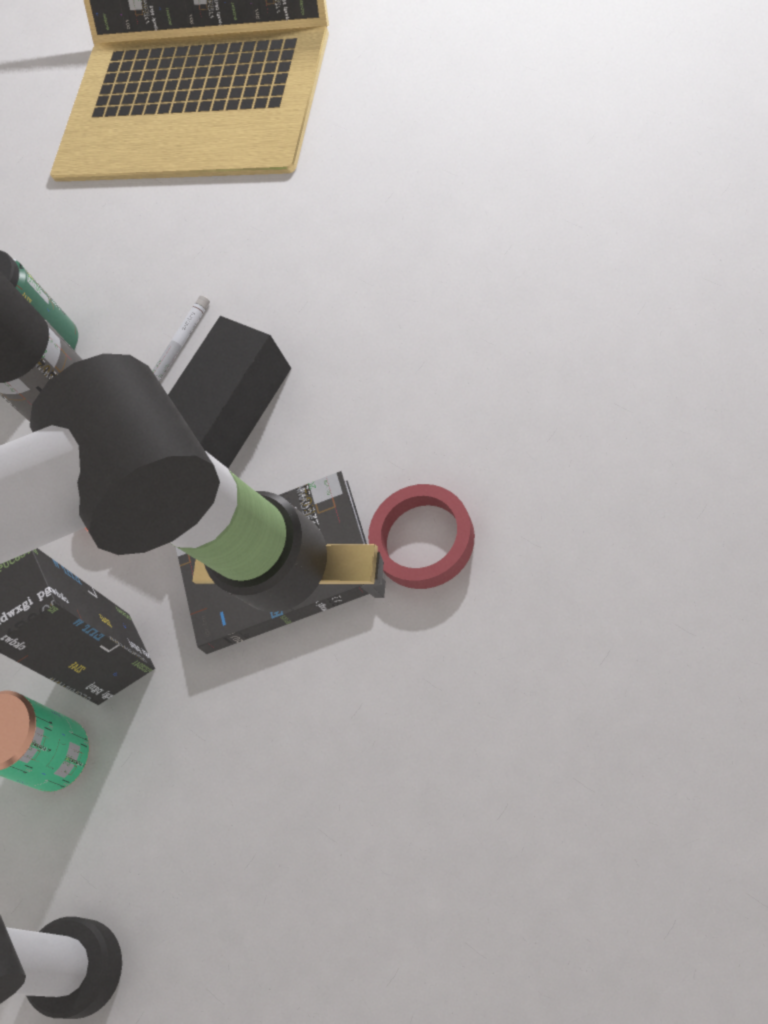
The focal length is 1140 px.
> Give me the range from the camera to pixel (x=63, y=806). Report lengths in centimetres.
111 centimeters.
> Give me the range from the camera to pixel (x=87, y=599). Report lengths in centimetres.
107 centimeters.
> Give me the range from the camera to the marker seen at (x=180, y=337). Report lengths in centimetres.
129 centimeters.
